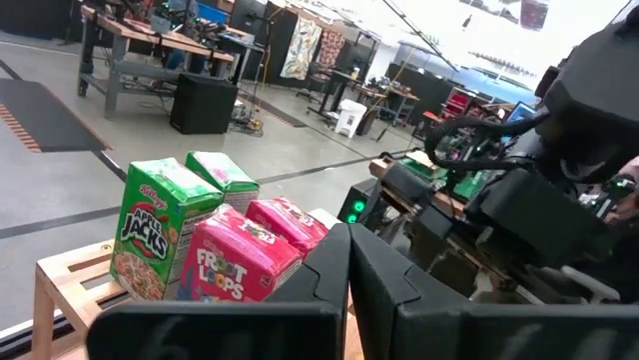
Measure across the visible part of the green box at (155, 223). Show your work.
Physical span ~ 12.5 cm
Edge pixels: (125, 287), (183, 167)
Apparent span = sqrt((183 - 125)**2 + (287 - 167)**2) = 133 px
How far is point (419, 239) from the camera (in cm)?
23.5
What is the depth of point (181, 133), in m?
3.34
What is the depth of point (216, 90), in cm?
337.1
